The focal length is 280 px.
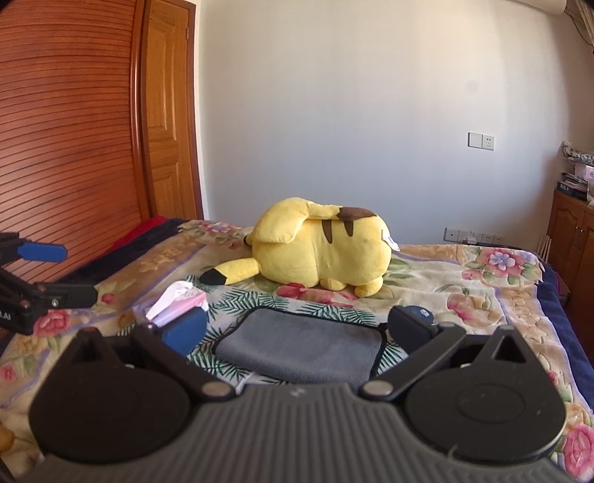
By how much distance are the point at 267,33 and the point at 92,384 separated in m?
1.936

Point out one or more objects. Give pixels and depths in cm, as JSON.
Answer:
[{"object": "wooden door", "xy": [167, 123], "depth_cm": 153.4}, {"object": "pink-and-white tissue packet", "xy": [178, 301], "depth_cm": 53.0}]

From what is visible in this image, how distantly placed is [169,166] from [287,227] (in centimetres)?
133.8

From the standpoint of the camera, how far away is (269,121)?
162.3cm

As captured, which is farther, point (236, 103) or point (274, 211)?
point (236, 103)

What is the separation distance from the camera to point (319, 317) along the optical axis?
0.564 metres

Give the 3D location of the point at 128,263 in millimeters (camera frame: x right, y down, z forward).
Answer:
(-538, 62, 750)

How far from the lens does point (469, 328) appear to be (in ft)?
1.718

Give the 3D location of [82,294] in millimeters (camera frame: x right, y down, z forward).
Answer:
(-147, 34, 142)

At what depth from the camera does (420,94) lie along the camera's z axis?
125.6 cm

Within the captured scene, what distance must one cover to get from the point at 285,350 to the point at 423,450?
46.4 cm

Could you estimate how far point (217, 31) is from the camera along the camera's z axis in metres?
1.469

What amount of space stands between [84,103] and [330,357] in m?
1.001

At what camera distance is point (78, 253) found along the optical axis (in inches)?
26.82

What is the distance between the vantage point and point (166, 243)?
0.889 m

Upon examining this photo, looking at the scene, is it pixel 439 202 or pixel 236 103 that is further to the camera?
pixel 236 103

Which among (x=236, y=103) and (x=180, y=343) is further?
(x=236, y=103)

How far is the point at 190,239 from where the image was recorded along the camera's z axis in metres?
0.943
